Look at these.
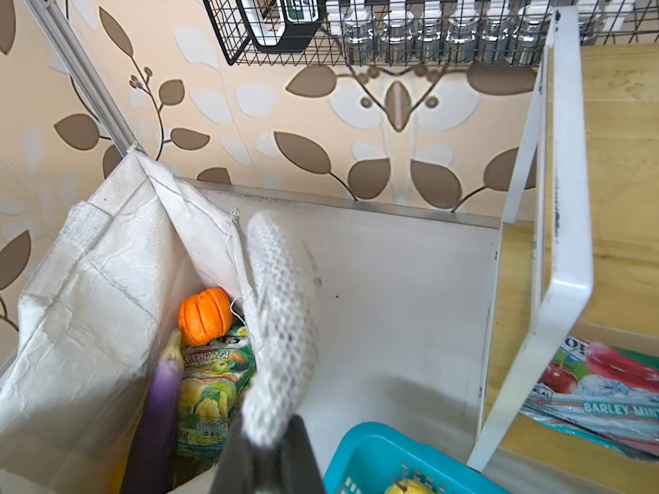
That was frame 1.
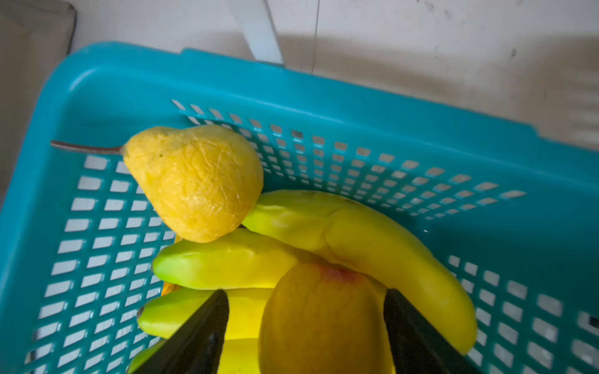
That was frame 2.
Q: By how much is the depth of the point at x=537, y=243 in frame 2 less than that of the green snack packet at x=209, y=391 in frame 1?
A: 315 millimetres.
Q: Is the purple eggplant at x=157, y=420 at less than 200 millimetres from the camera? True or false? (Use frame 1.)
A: False.
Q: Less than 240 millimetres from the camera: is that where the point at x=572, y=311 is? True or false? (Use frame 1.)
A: True.
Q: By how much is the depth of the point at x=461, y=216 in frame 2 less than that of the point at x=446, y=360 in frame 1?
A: 383 millimetres.
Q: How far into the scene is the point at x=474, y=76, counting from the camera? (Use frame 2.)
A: 175 millimetres.
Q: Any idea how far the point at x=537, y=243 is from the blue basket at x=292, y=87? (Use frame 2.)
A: 133 millimetres.
